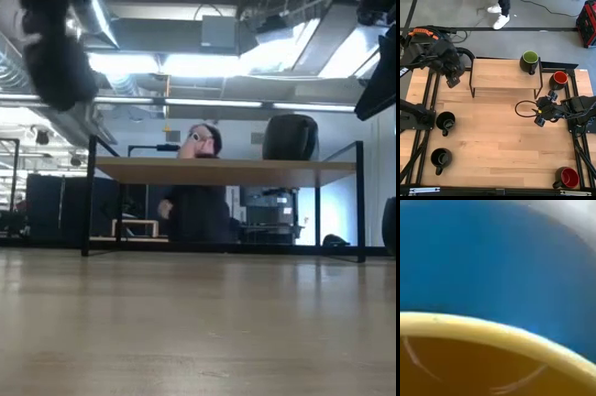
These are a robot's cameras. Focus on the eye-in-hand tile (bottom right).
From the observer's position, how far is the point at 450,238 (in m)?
0.087

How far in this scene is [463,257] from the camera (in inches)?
3.21

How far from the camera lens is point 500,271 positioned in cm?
7.9

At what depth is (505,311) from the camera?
6.9 cm

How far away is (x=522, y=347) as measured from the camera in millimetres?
65

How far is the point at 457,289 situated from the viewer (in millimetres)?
73
